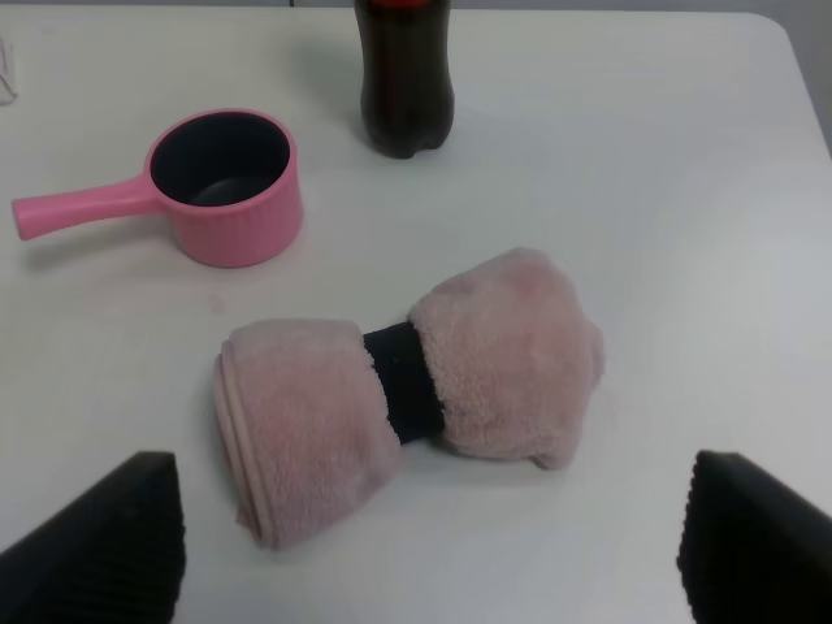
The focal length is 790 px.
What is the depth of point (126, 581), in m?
0.10
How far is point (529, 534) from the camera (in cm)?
38.7
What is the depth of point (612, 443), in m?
0.42
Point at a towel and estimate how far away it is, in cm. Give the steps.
Location: (505, 358)
Edge pixels: (225, 448), (602, 342)
Size in the image = sqrt((602 - 225)**2 + (448 - 342)**2) = 392 px
Physical size ~ 18.5 cm
Depth = focal length * physical size / size in the image = 790 * 18.5 / 392 = 37.3 cm
